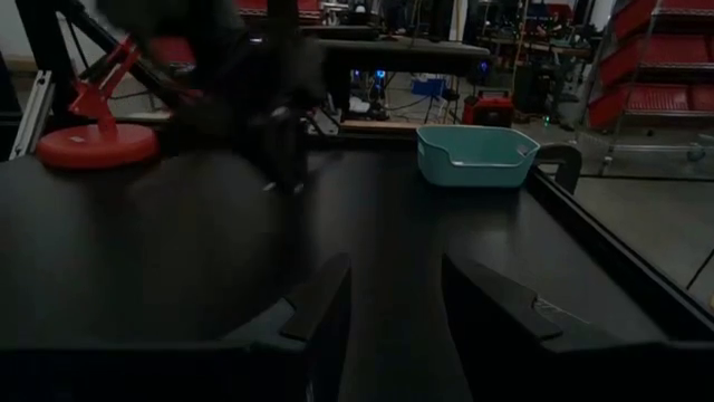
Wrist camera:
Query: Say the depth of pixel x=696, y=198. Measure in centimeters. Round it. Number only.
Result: 243
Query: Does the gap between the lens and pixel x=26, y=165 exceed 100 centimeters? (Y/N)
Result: N
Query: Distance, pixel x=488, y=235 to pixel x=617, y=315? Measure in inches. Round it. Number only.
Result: 5
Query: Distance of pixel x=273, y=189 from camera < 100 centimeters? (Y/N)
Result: Y
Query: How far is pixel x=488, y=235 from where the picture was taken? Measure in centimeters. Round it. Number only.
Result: 39
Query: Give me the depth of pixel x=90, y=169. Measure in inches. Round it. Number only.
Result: 19
